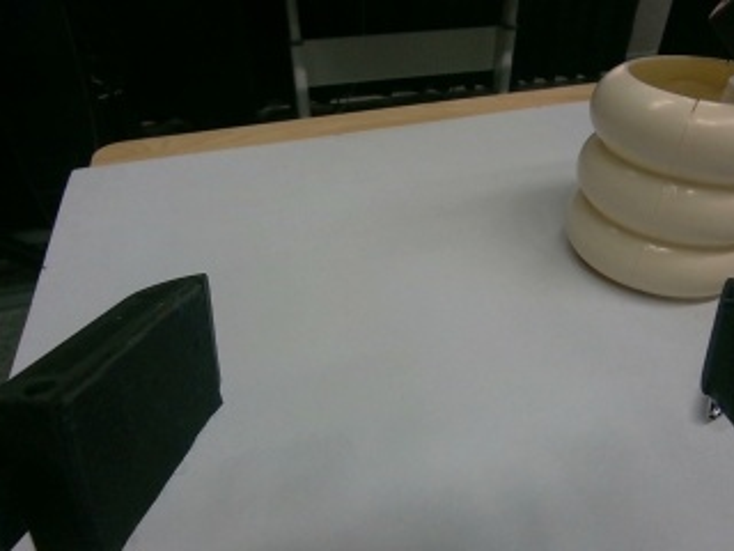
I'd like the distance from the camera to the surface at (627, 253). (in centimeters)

23.8 centimeters.

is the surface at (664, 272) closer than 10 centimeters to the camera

No.

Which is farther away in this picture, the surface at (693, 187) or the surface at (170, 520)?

The surface at (693, 187).

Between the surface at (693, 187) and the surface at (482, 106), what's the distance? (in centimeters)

35.2 centimeters.

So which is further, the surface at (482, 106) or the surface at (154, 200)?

The surface at (482, 106).

